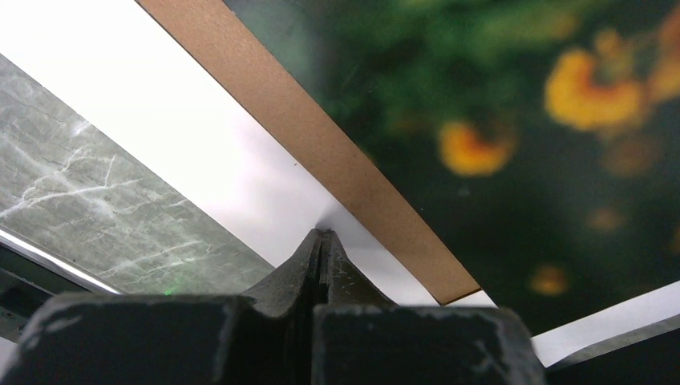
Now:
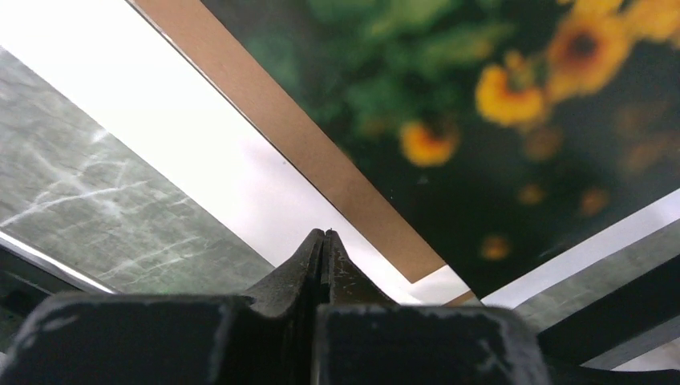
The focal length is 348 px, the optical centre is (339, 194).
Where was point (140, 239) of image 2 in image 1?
[137, 240]
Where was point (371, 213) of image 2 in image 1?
[398, 227]
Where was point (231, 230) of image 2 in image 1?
[235, 236]
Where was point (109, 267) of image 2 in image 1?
[108, 266]
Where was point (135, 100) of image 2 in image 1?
[115, 87]
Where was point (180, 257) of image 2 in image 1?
[182, 261]
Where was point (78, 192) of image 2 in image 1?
[66, 188]
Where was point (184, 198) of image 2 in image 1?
[181, 200]
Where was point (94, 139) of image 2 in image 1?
[75, 132]
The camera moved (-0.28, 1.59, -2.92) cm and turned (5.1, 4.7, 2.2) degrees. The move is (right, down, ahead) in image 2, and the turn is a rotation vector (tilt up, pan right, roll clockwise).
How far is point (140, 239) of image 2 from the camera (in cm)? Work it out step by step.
Match in image 1: (137, 240)
Lens distortion: small
With the camera's turn undone = (137, 240) rotated by (-5.1, -4.7, -2.2) degrees = (95, 284)
Shift in x = 95 - 140 = -45 px
Pixels from centre = 95 - 339 = -244 px
Depth = (focal length × move right - pixels from centre × move ahead) / shift = (348 × (-0.28) - (-244) × (-2.92)) / (-45) = (-97.44 - 712.48) / (-45) = -809.92 / (-45) = 18.0 cm
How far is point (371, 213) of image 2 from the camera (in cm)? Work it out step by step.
Match in image 1: (398, 227)
Lens distortion: small
With the camera's turn undone = (398, 227) rotated by (-5.1, -4.7, -2.2) degrees = (371, 256)
Shift in y = 256 - 213 = 43 px
Pixels from centre = 256 - 194 = 62 px
Depth = (focal length × move down - pixels from centre × move ahead) / shift = (348 × 1.59 - 62 × (-2.92)) / 43 = (553.32 - (-181.04)) / 43 = 734.36 / 43 = 17.1 cm
